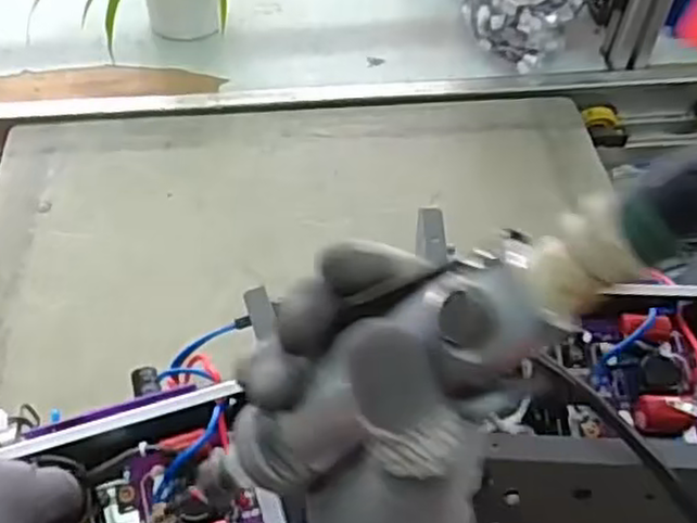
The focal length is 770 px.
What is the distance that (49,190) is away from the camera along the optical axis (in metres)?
0.72

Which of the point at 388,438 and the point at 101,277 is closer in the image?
the point at 388,438

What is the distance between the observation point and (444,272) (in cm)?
26.6

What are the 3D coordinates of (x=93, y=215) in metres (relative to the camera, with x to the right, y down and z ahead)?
(-0.240, -0.044, 0.712)

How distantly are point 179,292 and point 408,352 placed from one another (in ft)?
1.45

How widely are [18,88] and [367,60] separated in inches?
15.09

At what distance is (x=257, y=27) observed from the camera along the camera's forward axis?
877 millimetres

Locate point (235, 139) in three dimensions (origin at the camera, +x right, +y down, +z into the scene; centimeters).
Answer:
(-11.5, -12.4, 76.8)

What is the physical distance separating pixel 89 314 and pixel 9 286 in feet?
0.26

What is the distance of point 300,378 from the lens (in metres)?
0.29

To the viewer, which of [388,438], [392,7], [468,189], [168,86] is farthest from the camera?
[392,7]

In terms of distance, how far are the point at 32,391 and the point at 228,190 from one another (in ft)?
0.83

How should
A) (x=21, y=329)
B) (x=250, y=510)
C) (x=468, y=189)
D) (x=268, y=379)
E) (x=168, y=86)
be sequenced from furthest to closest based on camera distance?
(x=168, y=86) → (x=468, y=189) → (x=21, y=329) → (x=250, y=510) → (x=268, y=379)

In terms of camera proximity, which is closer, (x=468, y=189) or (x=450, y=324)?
(x=450, y=324)

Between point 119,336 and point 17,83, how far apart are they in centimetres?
35.8

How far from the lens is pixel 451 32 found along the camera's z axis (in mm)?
863

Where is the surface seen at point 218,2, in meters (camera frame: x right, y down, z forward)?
(-0.142, -0.284, 0.817)

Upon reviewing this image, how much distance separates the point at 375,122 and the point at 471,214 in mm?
155

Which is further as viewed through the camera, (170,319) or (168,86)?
(168,86)

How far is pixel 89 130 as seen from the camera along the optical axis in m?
0.77

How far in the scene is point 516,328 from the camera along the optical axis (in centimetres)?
24.8

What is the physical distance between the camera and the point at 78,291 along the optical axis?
2.180 feet

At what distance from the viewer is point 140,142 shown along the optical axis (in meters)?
0.77
